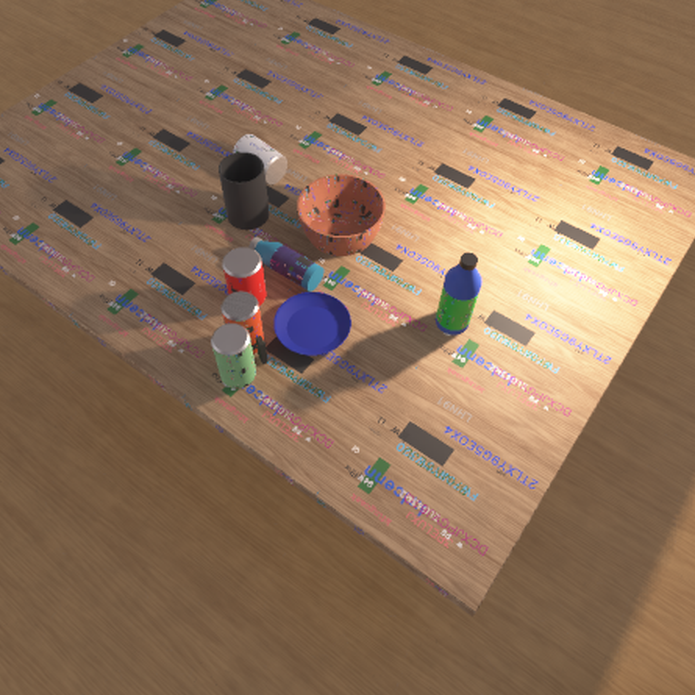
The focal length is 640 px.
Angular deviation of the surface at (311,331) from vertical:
90°
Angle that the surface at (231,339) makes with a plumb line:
90°
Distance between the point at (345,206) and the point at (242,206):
24 cm
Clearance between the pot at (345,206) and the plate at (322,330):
10 cm
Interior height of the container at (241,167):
13 cm
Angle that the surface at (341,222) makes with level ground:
0°
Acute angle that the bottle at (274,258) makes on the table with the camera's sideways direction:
36°
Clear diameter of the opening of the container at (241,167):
9 cm
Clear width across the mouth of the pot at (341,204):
17 cm
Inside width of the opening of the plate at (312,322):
15 cm
